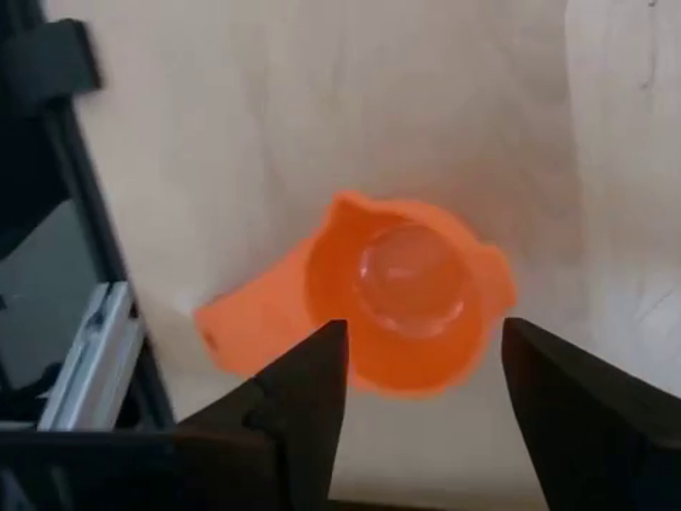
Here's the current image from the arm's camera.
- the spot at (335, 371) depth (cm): 8.7
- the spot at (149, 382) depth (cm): 22.5
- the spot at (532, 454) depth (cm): 8.7
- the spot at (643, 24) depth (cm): 11.3
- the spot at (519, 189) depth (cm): 13.6
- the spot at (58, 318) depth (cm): 23.8
